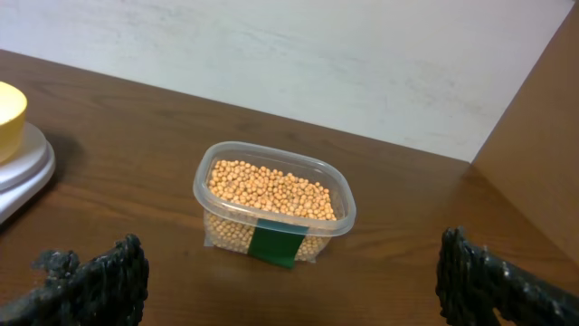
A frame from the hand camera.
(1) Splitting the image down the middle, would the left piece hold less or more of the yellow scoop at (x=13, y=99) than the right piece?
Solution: more
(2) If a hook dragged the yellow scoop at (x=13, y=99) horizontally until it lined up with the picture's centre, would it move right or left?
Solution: right
